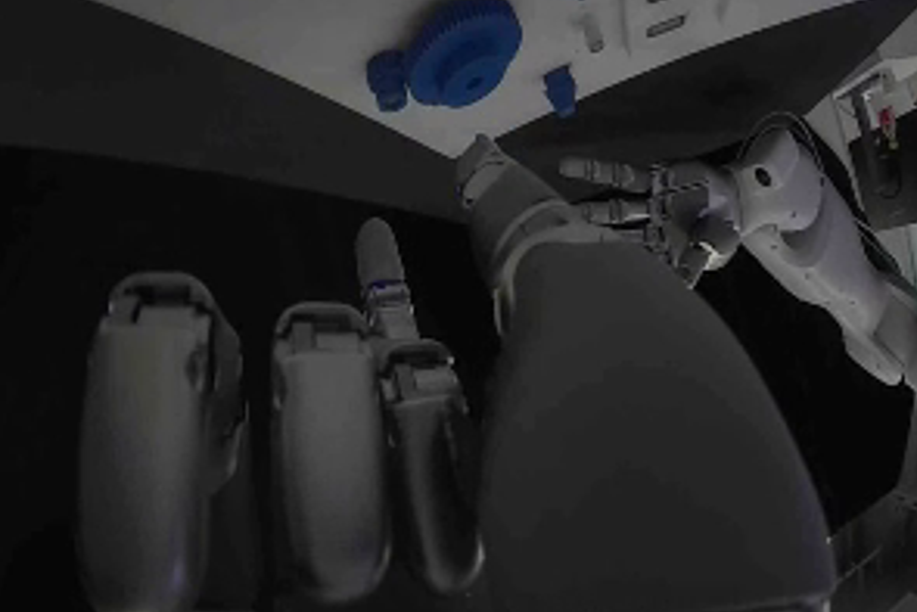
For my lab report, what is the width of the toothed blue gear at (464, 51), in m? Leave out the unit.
0.060
